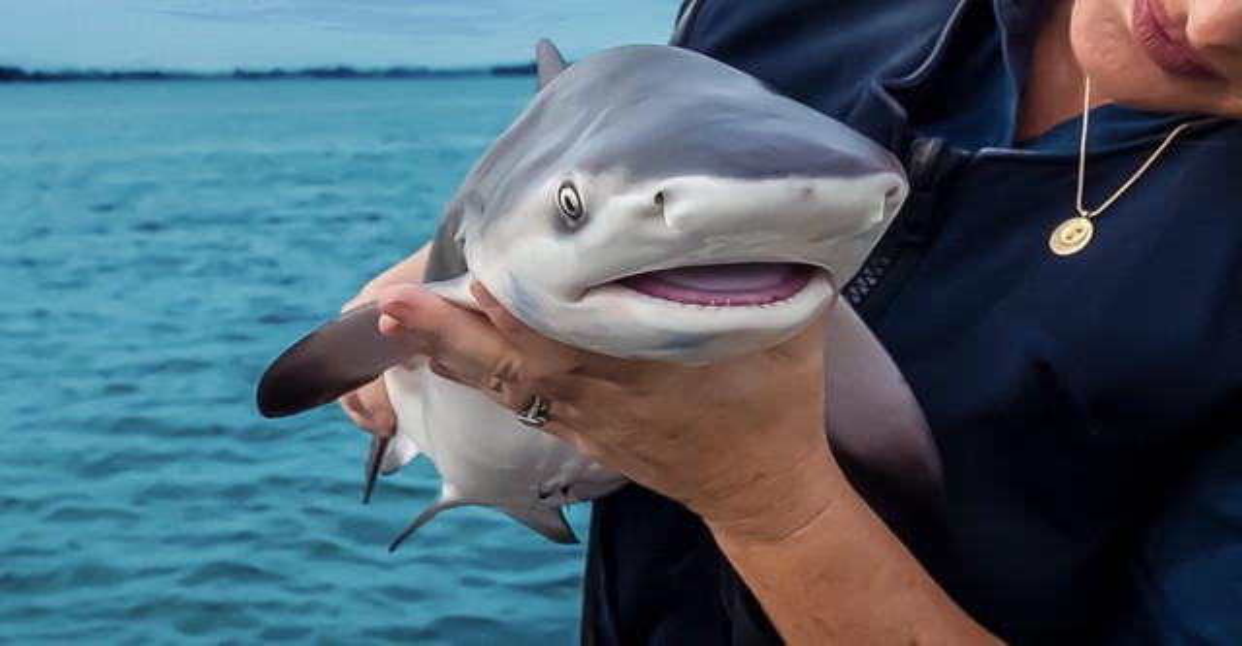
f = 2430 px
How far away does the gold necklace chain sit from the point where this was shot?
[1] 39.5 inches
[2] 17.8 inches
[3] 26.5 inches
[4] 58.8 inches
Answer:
1
